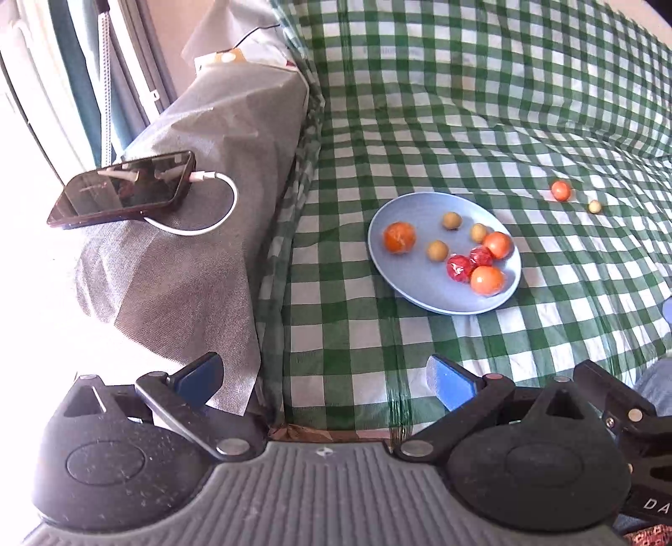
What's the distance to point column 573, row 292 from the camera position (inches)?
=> 12.8 inches
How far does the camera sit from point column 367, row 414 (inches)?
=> 10.9 inches
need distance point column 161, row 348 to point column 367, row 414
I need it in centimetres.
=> 19.3 centimetres
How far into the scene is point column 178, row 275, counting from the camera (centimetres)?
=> 21.8 centimetres
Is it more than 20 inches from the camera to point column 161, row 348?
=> no
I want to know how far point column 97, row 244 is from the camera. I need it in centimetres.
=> 20.4 centimetres
